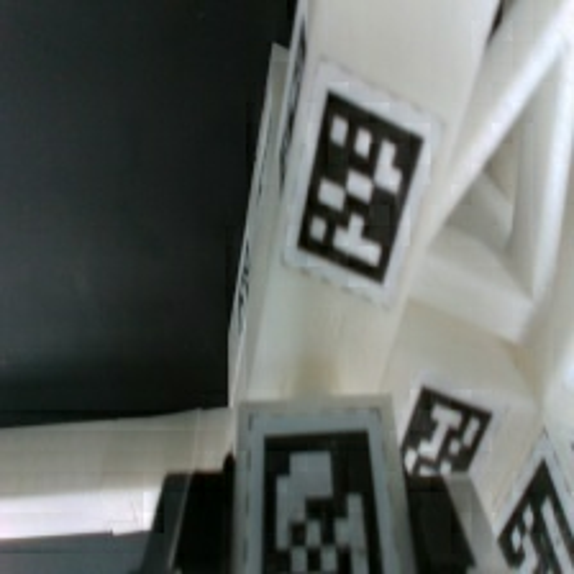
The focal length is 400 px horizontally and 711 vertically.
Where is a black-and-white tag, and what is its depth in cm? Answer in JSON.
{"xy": [365, 167], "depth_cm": 8.4}
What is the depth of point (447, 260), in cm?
10.5
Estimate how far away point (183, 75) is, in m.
0.176
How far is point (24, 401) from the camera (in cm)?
23.9
